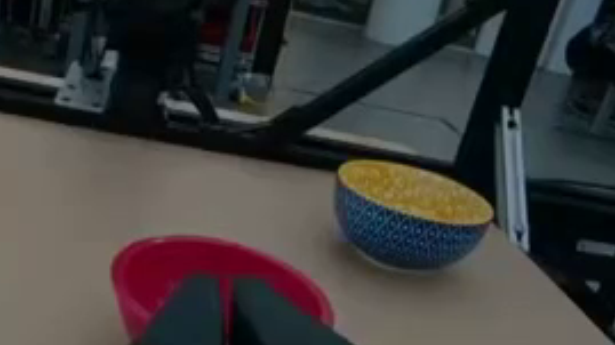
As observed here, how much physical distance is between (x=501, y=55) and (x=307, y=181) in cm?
24.3

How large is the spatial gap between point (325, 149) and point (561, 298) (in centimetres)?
29.7

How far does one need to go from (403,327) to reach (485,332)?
0.219 feet

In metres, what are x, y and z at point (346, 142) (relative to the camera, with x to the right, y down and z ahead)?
(0.040, -0.033, 0.870)

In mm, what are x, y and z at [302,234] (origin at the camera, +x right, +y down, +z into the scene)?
(-6, 52, 626)

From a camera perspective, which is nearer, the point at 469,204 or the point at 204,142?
the point at 469,204

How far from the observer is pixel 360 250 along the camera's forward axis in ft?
2.005

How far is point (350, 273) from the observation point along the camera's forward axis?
0.581m

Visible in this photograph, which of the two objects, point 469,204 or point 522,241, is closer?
point 469,204

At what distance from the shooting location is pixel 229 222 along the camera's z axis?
611mm

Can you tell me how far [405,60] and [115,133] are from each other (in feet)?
1.050

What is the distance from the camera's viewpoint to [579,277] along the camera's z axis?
3.006 feet

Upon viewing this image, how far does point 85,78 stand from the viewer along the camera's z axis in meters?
0.788

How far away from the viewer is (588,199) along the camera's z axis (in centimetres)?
90.6

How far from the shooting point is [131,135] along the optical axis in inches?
29.55

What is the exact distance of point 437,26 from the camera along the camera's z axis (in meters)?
0.813

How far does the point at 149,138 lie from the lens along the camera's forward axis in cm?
75.5

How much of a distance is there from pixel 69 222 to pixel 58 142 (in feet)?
0.583

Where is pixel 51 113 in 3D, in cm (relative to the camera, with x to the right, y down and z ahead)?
(-26.4, -6.2, 73.5)

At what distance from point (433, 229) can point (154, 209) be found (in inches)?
8.54
